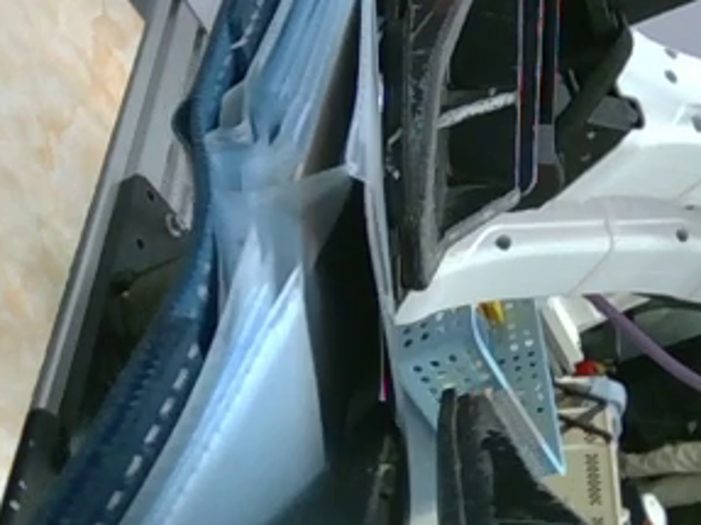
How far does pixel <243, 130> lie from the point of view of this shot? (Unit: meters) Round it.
0.11 m
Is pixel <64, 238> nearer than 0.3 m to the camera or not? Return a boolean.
false
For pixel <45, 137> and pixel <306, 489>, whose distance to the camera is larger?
pixel <45, 137>
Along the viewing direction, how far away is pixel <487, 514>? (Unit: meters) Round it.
0.10 m
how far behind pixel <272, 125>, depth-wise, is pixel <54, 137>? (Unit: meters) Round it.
0.43 m
